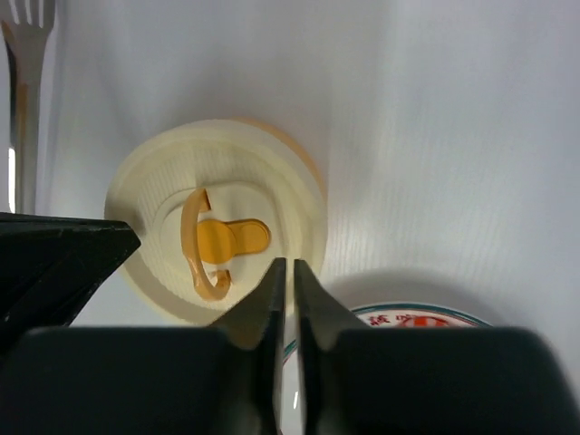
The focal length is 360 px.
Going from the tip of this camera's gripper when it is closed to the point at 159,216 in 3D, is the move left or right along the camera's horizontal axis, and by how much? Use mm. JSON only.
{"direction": "left", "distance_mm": 66}

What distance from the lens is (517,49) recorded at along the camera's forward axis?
0.610 ft

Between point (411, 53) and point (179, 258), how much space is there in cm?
16.7

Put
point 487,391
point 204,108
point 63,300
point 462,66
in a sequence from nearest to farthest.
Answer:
1. point 487,391
2. point 63,300
3. point 462,66
4. point 204,108

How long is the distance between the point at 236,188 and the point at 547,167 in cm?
17.9

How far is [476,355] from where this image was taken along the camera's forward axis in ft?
0.108

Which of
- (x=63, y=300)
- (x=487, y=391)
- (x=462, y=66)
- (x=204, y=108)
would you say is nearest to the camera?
(x=487, y=391)

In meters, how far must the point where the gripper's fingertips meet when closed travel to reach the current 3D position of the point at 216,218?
0.049

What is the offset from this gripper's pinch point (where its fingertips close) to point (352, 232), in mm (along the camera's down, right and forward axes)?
(-12, 40, 85)

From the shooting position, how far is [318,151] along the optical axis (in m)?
0.218

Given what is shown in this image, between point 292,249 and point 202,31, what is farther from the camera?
point 202,31

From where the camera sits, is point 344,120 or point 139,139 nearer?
point 344,120

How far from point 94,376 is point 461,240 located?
23.2 cm

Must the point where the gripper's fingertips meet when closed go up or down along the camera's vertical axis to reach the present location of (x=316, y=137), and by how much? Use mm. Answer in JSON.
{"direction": "up", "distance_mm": 70}

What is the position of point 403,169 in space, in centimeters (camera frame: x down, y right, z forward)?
(-3.2, 6.7, 21.5)

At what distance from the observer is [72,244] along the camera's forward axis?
0.495ft

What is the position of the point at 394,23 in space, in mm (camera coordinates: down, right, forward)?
(-107, 54, 189)

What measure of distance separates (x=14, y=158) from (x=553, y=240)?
0.360 meters

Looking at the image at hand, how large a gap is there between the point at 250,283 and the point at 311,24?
0.506 ft

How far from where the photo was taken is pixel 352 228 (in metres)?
0.233

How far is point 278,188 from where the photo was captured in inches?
6.39

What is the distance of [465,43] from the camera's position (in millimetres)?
188

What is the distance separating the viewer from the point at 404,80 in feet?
0.651

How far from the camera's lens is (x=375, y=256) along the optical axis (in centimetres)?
23.8

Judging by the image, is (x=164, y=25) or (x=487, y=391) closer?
(x=487, y=391)

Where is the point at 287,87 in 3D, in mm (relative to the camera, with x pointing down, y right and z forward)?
(-79, -3, 208)

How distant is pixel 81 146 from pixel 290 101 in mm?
146
